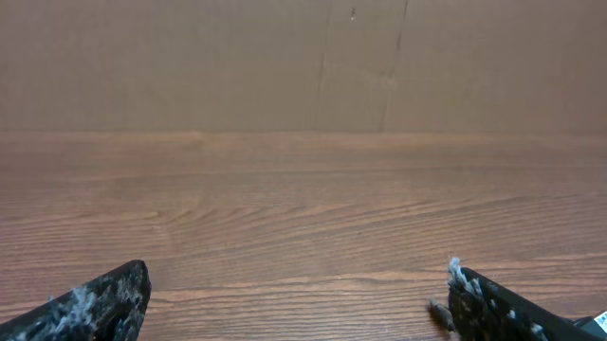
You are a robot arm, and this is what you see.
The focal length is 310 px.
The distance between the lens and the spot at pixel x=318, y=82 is 23.4 in.
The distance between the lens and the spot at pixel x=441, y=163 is 21.7 in.
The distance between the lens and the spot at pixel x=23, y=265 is 11.6 in.
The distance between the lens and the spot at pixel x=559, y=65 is 26.2 in.
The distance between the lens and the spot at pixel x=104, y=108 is 21.7 in.
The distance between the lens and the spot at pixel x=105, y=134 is 21.8 in.
